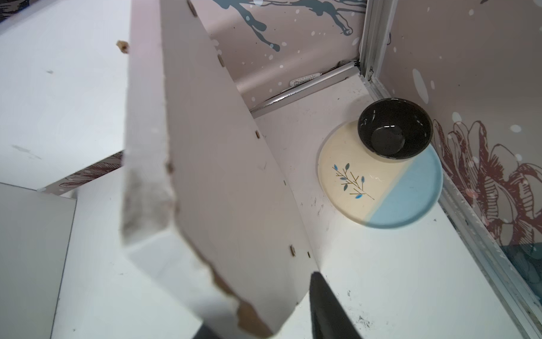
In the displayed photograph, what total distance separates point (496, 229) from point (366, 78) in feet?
1.235

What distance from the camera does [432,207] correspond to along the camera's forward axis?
1.078ft

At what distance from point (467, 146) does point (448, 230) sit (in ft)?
0.439

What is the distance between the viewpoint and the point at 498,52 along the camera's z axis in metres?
0.237

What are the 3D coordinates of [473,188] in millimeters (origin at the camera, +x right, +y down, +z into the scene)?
(355, 31, 344)

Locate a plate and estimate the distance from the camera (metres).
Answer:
(406, 201), 0.344 metres

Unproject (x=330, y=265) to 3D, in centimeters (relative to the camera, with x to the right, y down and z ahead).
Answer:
(10.3, 15.4, 34.5)

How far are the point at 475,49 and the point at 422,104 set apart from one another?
13.5 cm

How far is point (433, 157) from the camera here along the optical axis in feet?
1.158

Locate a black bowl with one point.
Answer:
(394, 131)

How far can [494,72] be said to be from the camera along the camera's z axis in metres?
0.249

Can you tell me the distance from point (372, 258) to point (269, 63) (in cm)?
43.6

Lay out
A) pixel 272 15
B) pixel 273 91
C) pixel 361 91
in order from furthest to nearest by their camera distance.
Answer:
pixel 273 91, pixel 361 91, pixel 272 15

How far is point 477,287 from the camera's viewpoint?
0.944ft

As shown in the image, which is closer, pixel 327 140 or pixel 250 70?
pixel 327 140

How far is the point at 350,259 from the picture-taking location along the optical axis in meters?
0.340

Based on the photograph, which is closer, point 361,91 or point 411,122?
point 411,122

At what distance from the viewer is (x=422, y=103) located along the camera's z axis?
0.388 m

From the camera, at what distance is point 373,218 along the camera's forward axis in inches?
13.75
